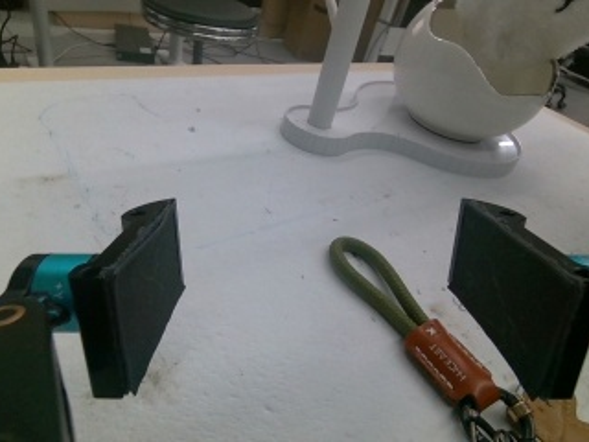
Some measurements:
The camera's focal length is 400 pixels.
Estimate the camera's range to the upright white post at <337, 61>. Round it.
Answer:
Approx. 29 centimeters
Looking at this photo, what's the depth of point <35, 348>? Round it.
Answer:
Approx. 5 centimeters
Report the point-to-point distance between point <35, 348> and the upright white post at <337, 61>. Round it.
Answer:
Approx. 28 centimeters
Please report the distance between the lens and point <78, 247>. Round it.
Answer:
Approx. 18 centimeters
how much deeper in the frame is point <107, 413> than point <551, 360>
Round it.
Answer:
Approx. 6 centimeters
